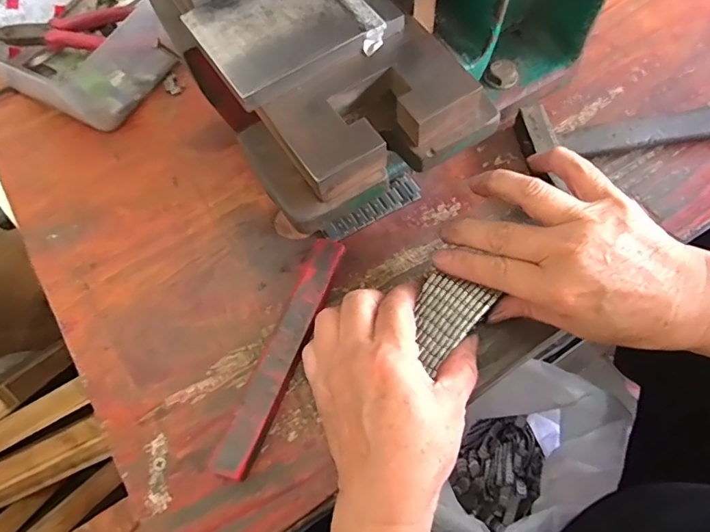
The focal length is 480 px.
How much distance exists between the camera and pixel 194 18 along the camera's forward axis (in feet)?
0.869

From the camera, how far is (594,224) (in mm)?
248

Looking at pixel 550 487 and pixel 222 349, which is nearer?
pixel 222 349

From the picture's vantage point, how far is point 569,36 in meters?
0.347

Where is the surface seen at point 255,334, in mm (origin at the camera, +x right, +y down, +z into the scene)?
(-63, 44, 312)

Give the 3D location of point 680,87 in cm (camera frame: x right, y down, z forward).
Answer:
(25.4, -13.9, 36.1)

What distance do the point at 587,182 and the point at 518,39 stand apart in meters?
0.165

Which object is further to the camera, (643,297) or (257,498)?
(257,498)

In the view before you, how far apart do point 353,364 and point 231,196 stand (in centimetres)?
17.1

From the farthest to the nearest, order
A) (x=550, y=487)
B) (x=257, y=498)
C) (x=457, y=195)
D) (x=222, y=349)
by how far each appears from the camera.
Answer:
1. (x=550, y=487)
2. (x=457, y=195)
3. (x=222, y=349)
4. (x=257, y=498)

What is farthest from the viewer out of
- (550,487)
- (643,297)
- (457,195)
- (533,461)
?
(533,461)

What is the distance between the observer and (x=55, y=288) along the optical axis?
13.37 inches

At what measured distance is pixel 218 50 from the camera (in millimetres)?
255

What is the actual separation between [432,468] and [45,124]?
1.261ft

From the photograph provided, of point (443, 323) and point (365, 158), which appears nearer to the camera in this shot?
point (365, 158)

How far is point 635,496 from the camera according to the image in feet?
1.389

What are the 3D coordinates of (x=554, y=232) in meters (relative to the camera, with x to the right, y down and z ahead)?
(0.109, -0.018, 0.256)

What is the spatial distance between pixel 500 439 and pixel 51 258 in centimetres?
81.3

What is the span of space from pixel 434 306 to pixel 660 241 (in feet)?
0.421

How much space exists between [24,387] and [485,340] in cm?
47.6

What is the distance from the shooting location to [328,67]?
0.848 feet

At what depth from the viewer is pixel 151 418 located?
299mm

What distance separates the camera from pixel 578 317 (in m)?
0.244
